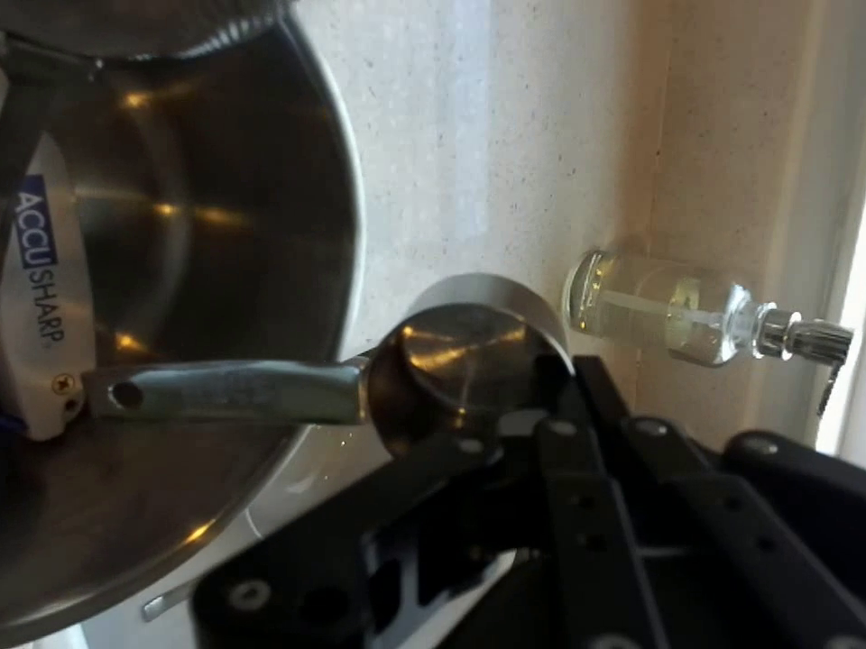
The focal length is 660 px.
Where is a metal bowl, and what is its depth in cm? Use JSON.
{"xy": [207, 147], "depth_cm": 23.0}
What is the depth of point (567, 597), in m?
0.075
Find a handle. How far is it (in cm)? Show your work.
Location: (254, 390)
Edges: (224, 360), (224, 419)
Apparent size = 419 - 360 = 59 px
Real size ~ 1.6 cm
Depth = focal length * real size / apparent size = 660 * 1.6 / 59 = 17.9 cm
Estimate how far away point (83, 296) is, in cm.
22.6
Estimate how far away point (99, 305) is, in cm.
23.7
